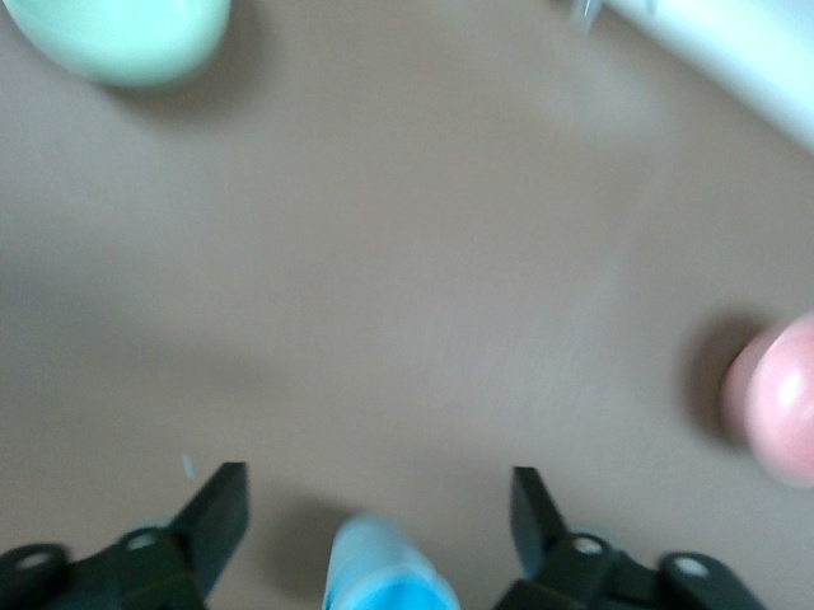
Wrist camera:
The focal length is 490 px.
Estimate how much forward motion is left before the fingertips draw level with the pale blue cup near <377, 571>. In centimetres, please.
About 13.8 centimeters, forward only.
Figure out whether the pale blue cup near <377, 571> lies left or right of the hand.
Confirmed: left.
For alignment with the pale blue cup near <377, 571>, how much vertical motion in the tool frame does the gripper need in centimetres?
Around 11.6 centimeters down, I think.
